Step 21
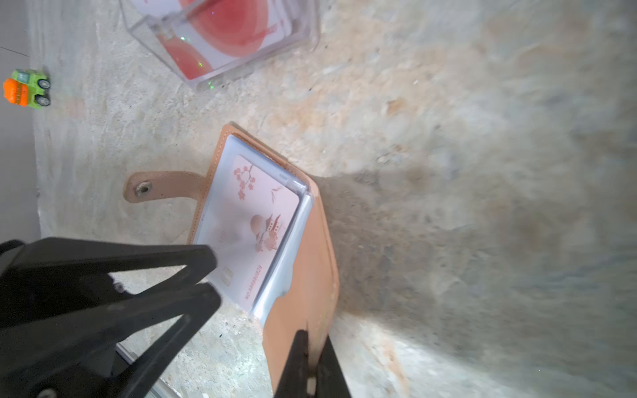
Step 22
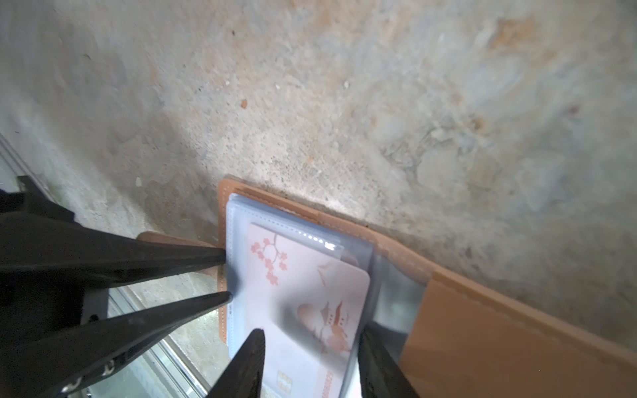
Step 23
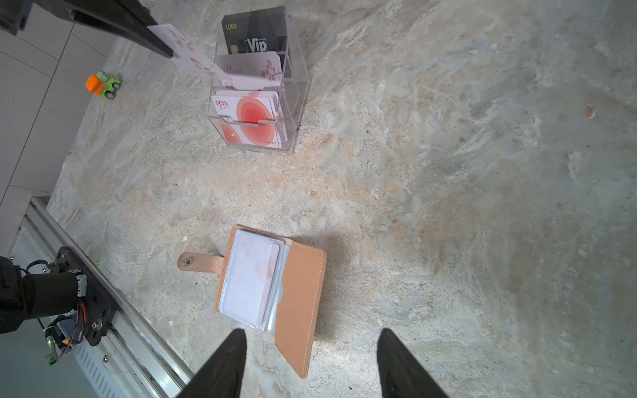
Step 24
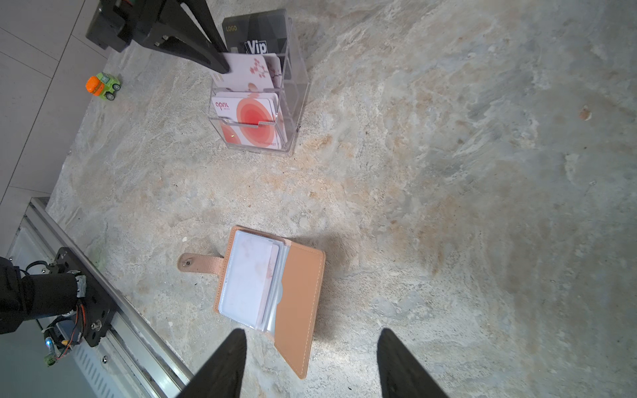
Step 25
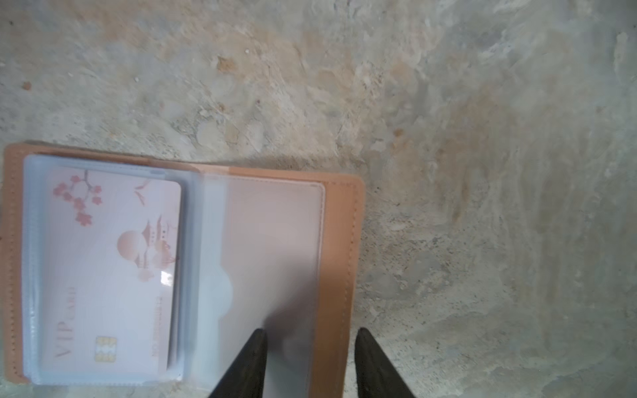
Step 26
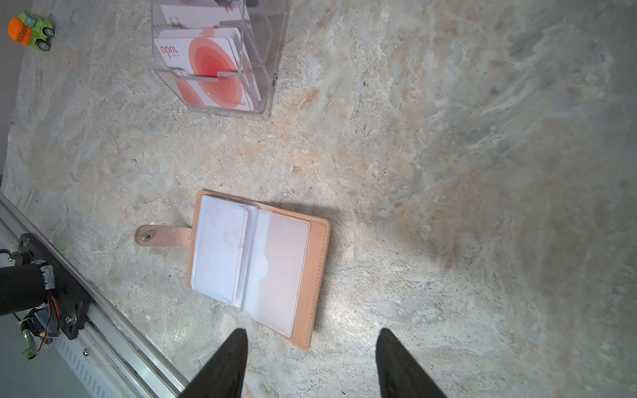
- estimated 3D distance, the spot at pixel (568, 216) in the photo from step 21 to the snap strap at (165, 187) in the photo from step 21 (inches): 8.5
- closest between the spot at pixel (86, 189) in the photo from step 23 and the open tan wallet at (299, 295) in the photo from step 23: open tan wallet at (299, 295) in the photo from step 23
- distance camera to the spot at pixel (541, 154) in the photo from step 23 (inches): 7.6
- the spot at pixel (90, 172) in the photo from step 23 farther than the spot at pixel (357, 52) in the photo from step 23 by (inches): 7.6
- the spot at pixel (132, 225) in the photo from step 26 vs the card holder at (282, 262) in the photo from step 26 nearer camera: card holder at (282, 262) in the photo from step 26
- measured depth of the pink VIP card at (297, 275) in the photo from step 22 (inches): 4.0
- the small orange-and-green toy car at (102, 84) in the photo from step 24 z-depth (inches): 17.6
